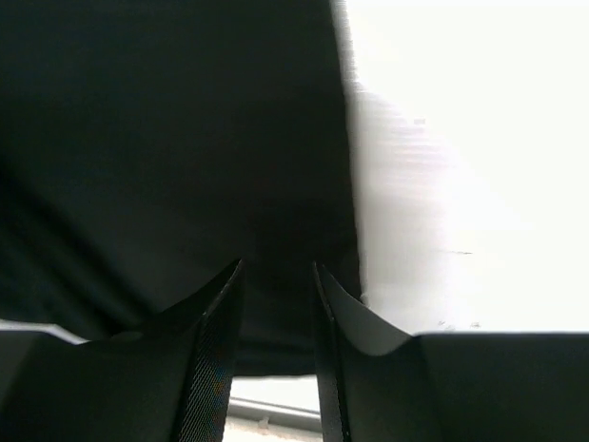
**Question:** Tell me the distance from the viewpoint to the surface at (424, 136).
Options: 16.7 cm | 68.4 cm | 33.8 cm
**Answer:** 16.7 cm

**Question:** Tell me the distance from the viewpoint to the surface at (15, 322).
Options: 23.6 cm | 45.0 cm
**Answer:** 23.6 cm

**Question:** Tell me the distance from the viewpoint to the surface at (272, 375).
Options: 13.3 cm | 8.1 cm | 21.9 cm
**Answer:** 21.9 cm

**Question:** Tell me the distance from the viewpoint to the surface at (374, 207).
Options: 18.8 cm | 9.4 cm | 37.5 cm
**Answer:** 18.8 cm

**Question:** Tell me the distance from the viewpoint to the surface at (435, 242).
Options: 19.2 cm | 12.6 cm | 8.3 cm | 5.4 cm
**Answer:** 19.2 cm

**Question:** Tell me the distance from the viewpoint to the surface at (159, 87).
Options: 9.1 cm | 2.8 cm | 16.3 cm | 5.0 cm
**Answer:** 16.3 cm

